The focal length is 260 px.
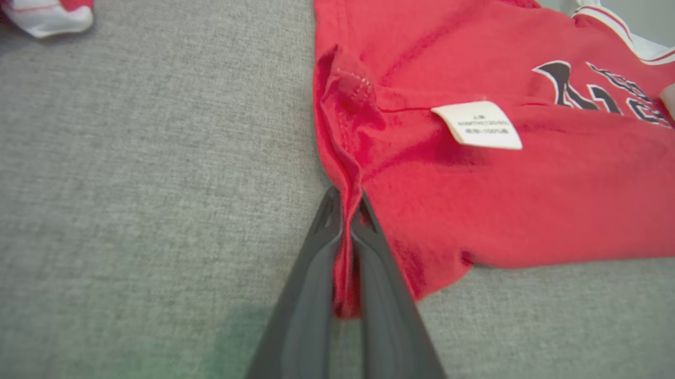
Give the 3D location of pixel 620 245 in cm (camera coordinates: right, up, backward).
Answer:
(12.9, -2.6, -11.2)

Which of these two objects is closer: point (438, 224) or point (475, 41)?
point (438, 224)

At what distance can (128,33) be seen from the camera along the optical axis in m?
0.099

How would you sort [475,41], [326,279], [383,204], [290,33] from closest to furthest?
1. [326,279]
2. [383,204]
3. [290,33]
4. [475,41]

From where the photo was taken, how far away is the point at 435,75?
0.131m

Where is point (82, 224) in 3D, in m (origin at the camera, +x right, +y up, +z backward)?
(-0.075, -0.010, -0.073)

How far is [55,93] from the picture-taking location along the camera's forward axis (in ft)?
0.276

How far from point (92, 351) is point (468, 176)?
13.5cm

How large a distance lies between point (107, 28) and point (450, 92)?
0.155 meters

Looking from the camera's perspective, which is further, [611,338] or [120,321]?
[611,338]

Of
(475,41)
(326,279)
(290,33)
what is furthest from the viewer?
(475,41)

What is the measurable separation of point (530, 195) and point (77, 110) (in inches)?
6.99

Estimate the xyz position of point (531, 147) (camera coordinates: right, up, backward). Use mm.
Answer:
(93, 20, -121)

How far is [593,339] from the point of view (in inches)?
3.77

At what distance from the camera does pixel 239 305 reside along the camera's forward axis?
75 millimetres

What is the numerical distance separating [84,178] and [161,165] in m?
0.022

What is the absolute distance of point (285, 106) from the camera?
10.2 cm

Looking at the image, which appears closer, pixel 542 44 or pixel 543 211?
pixel 543 211

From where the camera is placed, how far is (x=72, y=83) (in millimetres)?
87

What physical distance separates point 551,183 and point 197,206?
0.146 m

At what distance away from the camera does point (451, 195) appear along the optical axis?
0.103 m

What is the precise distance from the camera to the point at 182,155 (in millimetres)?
86

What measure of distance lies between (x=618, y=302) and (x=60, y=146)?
0.717 ft
